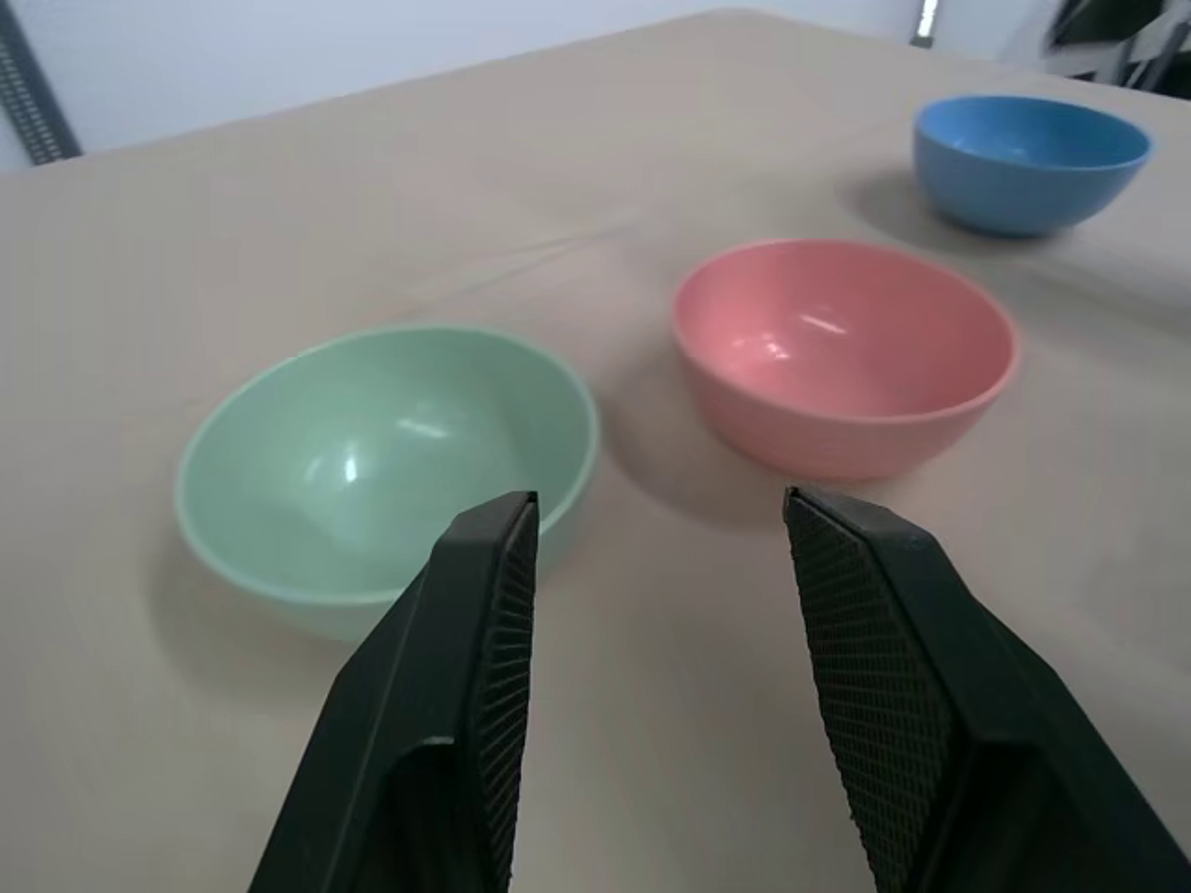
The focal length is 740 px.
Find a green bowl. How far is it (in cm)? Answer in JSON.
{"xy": [388, 467], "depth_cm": 29.4}
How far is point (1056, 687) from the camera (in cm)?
6.2
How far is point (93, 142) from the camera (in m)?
0.790
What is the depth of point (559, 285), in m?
0.413
